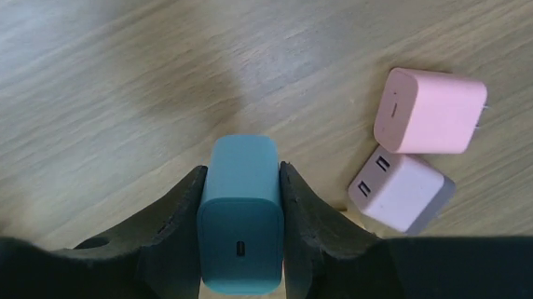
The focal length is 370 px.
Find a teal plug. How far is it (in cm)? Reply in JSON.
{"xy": [239, 214], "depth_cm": 11.1}
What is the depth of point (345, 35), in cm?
19.0
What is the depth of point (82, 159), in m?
0.183
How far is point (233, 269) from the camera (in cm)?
11.9
